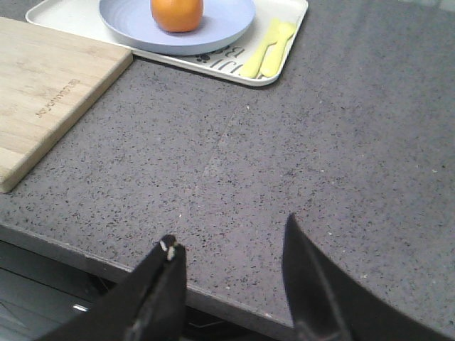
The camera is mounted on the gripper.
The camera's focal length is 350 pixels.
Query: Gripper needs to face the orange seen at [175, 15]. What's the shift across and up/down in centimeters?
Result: left by 7.4 and up by 8.9
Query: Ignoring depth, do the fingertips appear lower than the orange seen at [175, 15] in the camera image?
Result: yes
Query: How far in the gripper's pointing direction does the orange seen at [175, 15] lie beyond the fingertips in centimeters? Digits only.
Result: 42.6
